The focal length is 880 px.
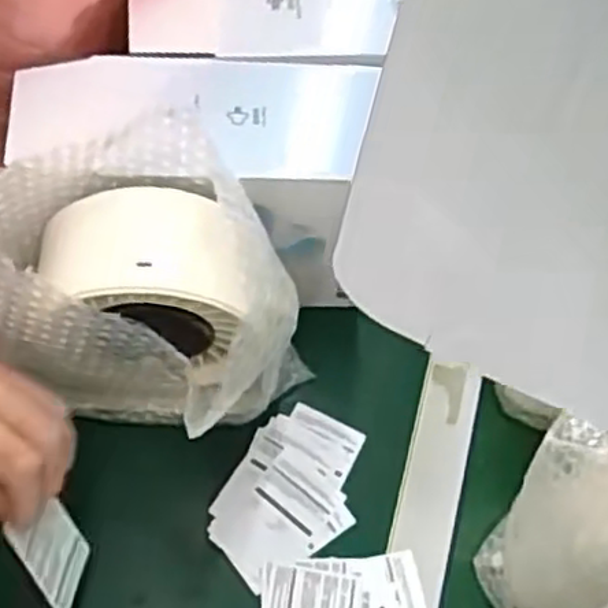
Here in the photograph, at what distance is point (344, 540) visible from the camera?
0.59 m

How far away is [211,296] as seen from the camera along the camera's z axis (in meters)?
0.47

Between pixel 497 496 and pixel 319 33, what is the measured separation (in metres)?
0.36

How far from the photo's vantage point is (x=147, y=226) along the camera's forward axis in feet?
1.60

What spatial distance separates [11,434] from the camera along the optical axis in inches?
17.42

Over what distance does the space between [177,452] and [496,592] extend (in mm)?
236

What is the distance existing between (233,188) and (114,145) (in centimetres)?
7.7

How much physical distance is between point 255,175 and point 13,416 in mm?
204

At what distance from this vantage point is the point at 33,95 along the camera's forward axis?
557mm

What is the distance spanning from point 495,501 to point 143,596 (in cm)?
27.6

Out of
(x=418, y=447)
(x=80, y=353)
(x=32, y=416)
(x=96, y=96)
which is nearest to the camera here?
(x=32, y=416)

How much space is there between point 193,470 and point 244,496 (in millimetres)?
40

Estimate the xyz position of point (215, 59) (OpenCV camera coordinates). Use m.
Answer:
(-0.057, -0.158, 0.570)

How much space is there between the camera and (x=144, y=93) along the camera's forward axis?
562 millimetres

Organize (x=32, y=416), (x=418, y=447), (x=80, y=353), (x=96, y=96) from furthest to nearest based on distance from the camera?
(x=418, y=447), (x=96, y=96), (x=80, y=353), (x=32, y=416)

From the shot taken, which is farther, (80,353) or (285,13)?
(285,13)

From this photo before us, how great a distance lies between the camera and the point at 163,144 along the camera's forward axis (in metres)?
0.50

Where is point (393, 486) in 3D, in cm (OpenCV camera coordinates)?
(6.3, 12.9, 62.0)

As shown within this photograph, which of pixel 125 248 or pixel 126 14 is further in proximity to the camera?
pixel 126 14

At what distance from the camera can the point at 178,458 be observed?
60.6 cm

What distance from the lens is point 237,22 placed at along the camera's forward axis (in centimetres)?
58.2

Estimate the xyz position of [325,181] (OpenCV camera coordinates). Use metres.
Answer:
(0.013, -0.075, 0.538)

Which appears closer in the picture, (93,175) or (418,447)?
(93,175)
